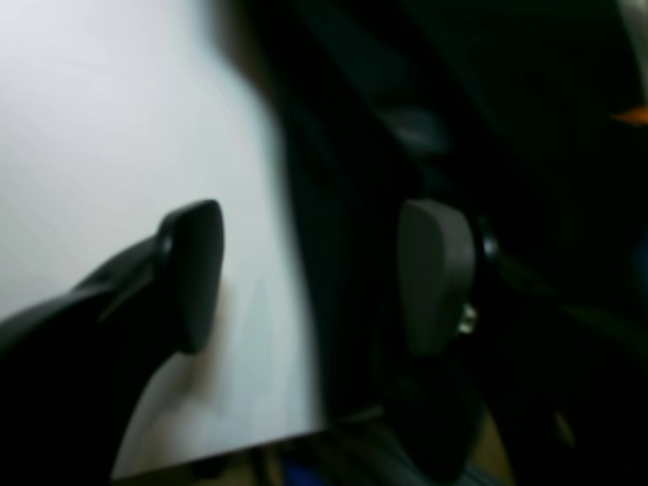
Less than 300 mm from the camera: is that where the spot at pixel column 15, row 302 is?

Yes.

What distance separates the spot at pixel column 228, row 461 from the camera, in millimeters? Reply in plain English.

Depth: 142 mm.

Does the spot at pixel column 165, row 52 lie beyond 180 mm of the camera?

No.

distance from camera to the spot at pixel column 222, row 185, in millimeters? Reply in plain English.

Maybe 145 mm.

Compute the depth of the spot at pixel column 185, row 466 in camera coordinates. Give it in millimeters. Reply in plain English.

The spot at pixel column 185, row 466 sits about 135 mm away.

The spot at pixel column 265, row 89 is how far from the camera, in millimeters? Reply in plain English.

I'd estimate 146 mm.

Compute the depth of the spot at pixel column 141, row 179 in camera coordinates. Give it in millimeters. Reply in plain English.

The depth is 133 mm.

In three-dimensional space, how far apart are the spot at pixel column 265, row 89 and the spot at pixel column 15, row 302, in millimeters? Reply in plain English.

Around 116 mm, point to point.

